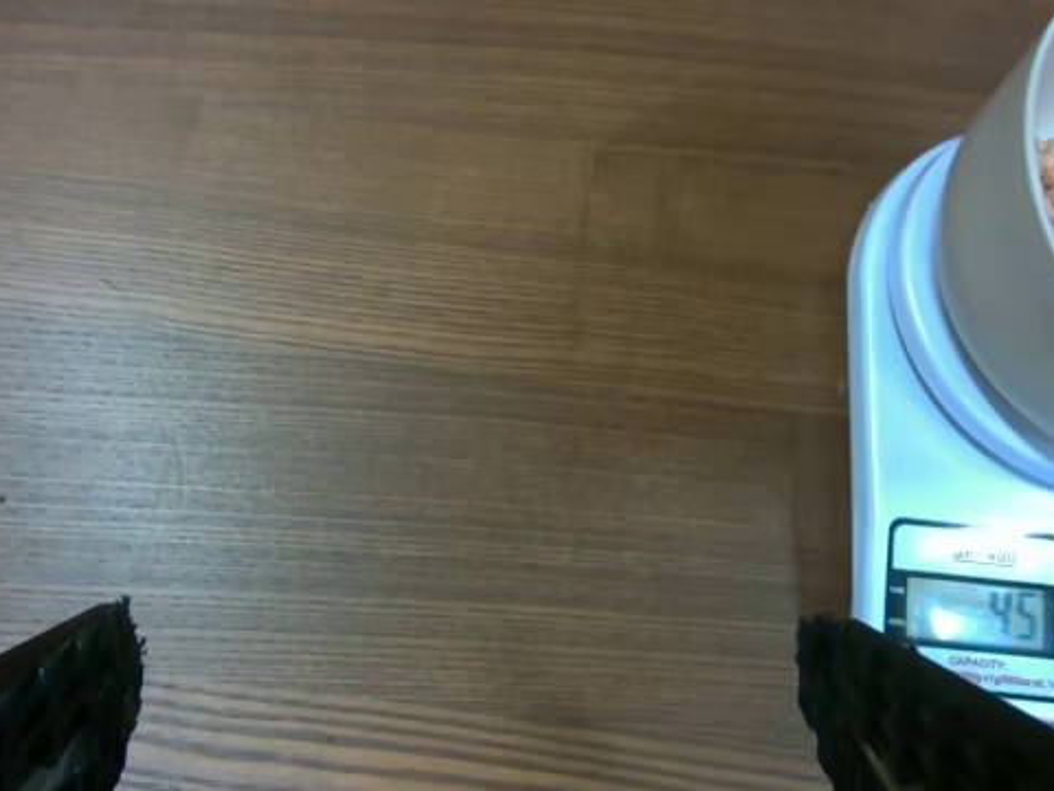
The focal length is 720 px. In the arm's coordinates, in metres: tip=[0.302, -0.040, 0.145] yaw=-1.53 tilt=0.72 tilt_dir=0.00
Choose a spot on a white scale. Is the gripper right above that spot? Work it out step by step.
White scale: at (1019, 548)
Where the gripper would land: (465, 614)
Gap right in the image ≈ 0.186 m
Gap up in the image ≈ 0.022 m
Image right, in the arm's axes = (cos(yaw), sin(yaw)) = (cos(-1.53), sin(-1.53)) = (0.041, -0.999)
Image up, in the arm's axes = (-sin(yaw), cos(yaw)) = (0.999, 0.041)
Move = gap right * image right + gap up * image up = 0.186 * (0.041, -0.999) + 0.022 * (0.999, 0.041) = (0.030, -0.185) m
Goal = tip + move = (0.302, -0.040) + (0.030, -0.185) = (0.332, -0.225) m
Distance to move = sqrt(0.030^2 + (-0.185)^2) = 0.187 m
Lined up (within 0.02 m)? 0.187 >= 0.02, so no
